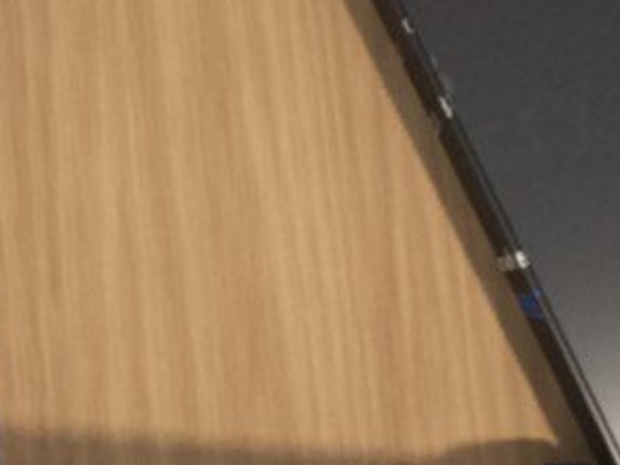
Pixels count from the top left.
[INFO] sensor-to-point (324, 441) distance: 4.7 in
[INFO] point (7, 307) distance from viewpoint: 4.9 in
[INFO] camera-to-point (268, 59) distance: 5.0 in
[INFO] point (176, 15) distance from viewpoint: 5.0 in
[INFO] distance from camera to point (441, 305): 4.8 in
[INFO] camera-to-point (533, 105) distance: 4.4 in
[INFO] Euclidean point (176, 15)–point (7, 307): 2.4 in
